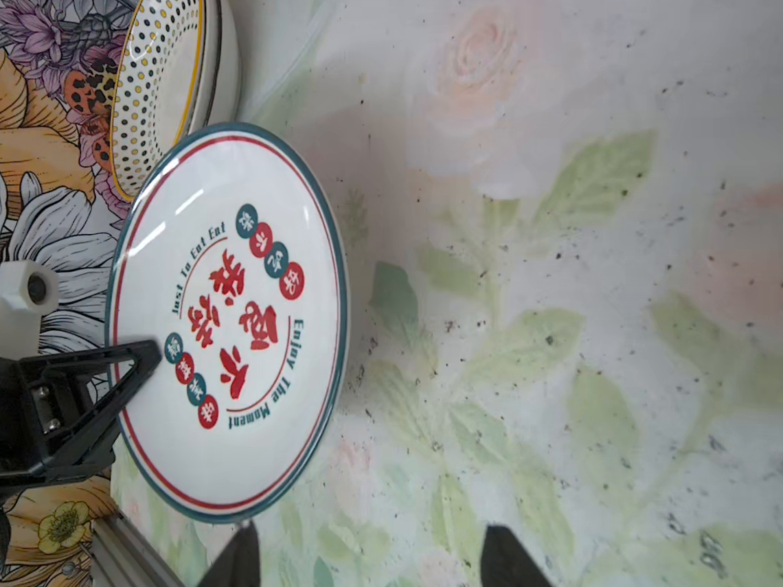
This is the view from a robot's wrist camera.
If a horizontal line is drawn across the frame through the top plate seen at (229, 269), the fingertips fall below it.
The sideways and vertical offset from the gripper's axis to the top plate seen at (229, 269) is 0.080m to the left and 0.026m down.
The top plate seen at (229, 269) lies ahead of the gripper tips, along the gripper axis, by 0.189m.
